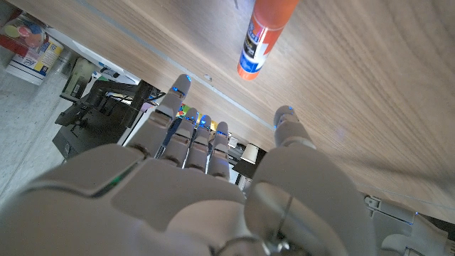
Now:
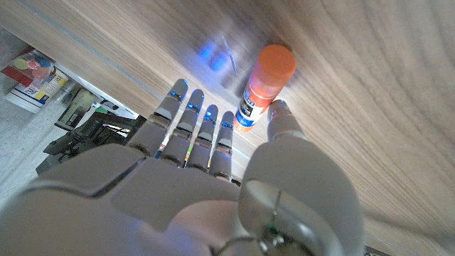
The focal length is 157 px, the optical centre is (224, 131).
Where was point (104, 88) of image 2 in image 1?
[103, 52]
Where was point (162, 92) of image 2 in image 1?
[161, 48]
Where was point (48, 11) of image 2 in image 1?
out of view
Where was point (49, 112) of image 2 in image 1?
[52, 85]
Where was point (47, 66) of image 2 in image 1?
[39, 32]
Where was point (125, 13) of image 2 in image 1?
out of view
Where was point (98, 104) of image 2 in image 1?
[98, 74]
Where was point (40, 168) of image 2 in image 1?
[56, 140]
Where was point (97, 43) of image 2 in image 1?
out of view
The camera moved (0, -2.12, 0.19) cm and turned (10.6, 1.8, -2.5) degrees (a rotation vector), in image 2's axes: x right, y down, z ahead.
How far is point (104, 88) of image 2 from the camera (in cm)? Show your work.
Same point in image 1: (103, 52)
Lens distortion: small, but non-square pixels can throw off triangulation
Estimated depth ≈ 43.6 cm
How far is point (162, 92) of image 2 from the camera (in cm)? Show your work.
Same point in image 1: (161, 48)
Lens distortion: small, but non-square pixels can throw off triangulation
Estimated depth ≈ 27.9 cm
